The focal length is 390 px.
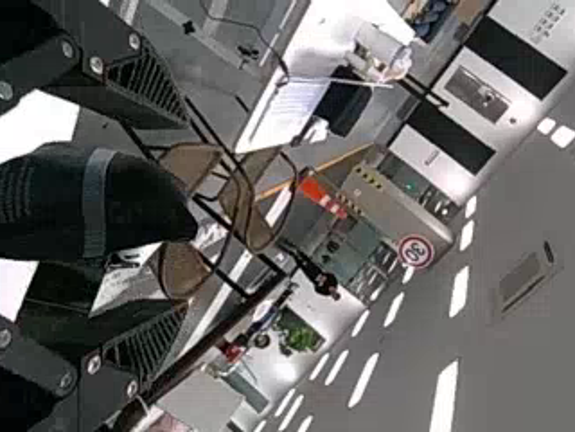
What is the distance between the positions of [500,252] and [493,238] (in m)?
0.773

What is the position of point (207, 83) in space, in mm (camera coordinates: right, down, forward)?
(-423, -710, 2125)

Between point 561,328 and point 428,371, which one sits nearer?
point 561,328

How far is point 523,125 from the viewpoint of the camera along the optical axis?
28.418ft

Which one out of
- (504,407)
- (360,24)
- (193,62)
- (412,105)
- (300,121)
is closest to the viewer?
(360,24)

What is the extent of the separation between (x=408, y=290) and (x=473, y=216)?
209.6 cm

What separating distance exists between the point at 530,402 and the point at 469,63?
28.105 ft

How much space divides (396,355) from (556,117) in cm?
597.7

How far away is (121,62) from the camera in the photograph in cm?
14.5

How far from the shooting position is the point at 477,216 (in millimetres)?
7569

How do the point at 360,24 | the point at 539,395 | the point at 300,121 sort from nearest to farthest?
the point at 360,24
the point at 300,121
the point at 539,395

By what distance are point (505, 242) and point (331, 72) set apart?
15.545 feet

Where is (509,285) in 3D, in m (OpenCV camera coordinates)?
(2.422, 0.757, 4.027)

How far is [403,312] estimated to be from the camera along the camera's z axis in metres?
7.226

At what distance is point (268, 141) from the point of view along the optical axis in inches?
52.03

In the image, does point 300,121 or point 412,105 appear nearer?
point 300,121

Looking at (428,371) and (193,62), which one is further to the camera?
(428,371)

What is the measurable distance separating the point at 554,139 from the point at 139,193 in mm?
8145

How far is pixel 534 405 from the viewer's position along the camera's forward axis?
240.9cm

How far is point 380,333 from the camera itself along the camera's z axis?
7.337 meters

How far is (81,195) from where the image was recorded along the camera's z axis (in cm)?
14.6

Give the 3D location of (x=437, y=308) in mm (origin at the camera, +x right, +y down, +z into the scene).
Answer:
(2262, 1395, 5665)

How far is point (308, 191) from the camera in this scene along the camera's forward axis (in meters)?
5.084
